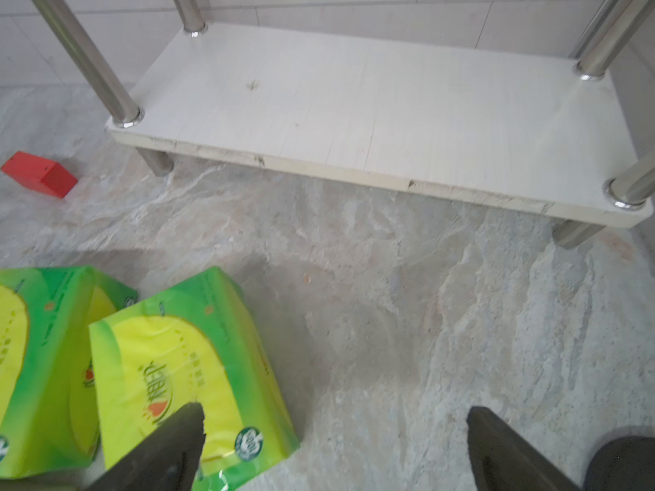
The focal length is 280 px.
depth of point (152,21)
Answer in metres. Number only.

0.400

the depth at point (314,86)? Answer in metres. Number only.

0.308

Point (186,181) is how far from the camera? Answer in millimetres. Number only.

344

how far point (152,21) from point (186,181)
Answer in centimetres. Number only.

23.5

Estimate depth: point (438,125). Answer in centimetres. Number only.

27.1

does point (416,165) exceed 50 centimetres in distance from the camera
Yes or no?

no

